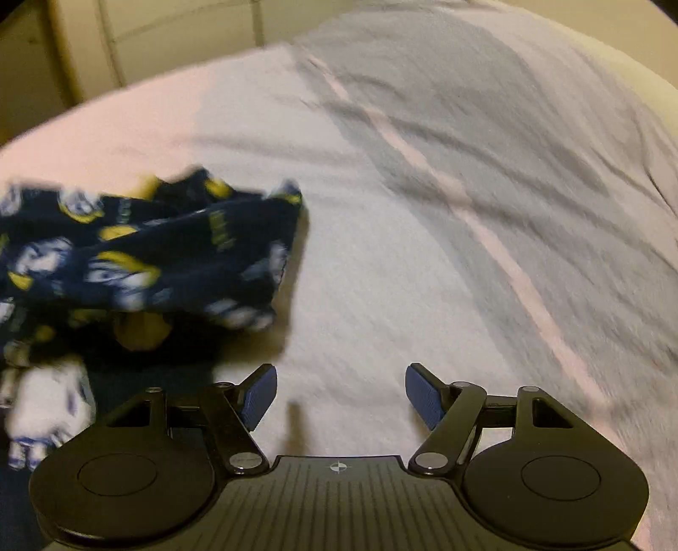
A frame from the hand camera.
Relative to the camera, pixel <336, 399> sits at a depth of 17.7 cm.
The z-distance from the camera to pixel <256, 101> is 43.4 cm.
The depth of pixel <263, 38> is 127.9 cm.
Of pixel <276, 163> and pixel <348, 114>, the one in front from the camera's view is pixel <276, 163>.
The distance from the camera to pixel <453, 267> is 23.3 cm.
